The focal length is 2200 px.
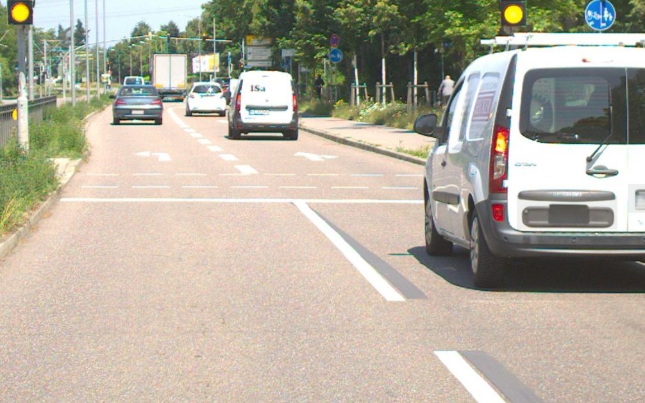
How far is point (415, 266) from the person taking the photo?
18215mm

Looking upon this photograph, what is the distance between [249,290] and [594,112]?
3.28 metres

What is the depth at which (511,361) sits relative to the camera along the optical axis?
39.4 ft

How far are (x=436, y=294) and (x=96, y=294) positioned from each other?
7.96 ft

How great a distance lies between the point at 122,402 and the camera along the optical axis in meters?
10.4

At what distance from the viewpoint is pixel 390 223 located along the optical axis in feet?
77.6

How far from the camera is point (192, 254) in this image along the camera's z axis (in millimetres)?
19267

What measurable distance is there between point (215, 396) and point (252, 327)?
2.98 meters

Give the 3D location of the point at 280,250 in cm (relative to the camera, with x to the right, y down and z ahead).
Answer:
(-37, 43, 1965)

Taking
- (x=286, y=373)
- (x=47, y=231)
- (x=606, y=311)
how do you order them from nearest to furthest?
(x=286, y=373), (x=606, y=311), (x=47, y=231)

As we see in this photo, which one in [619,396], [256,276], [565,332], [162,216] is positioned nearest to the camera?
[619,396]

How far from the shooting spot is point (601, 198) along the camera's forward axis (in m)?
15.3

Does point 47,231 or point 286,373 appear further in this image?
point 47,231

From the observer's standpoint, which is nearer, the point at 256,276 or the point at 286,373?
the point at 286,373

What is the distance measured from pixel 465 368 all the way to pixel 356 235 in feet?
33.1

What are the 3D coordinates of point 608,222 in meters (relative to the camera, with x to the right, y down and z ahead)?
(2.00, 0.14, 15.46)

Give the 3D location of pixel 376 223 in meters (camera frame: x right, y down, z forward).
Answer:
(0.57, 0.24, 23.61)

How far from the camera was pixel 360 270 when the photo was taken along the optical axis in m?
17.7

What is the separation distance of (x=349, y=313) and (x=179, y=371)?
3078 mm

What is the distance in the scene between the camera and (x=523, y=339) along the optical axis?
1312 cm

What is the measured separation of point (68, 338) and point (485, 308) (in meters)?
3.22

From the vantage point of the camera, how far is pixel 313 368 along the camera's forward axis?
38.3 feet

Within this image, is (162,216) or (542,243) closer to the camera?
(542,243)
